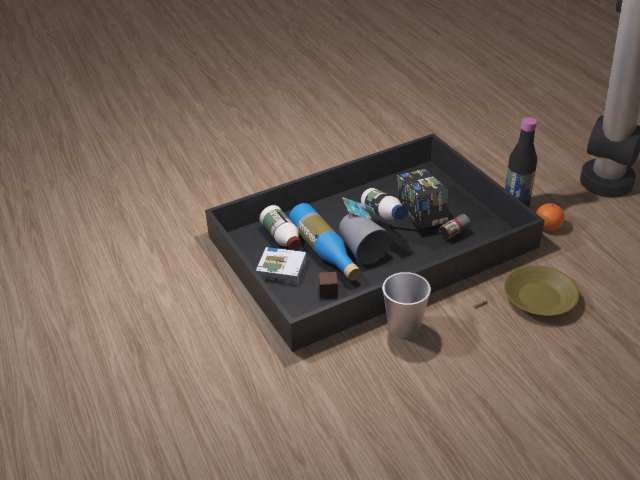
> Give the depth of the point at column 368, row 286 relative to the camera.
Approximately 1.65 m.
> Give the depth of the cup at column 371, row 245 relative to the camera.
Approximately 1.73 m.
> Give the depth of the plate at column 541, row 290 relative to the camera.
Approximately 1.63 m.
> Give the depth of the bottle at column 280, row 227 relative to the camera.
Approximately 1.73 m.
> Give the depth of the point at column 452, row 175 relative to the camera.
Approximately 1.94 m.
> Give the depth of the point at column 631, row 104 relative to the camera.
Approximately 1.72 m.
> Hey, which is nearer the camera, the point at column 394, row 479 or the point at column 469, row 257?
The point at column 394, row 479.
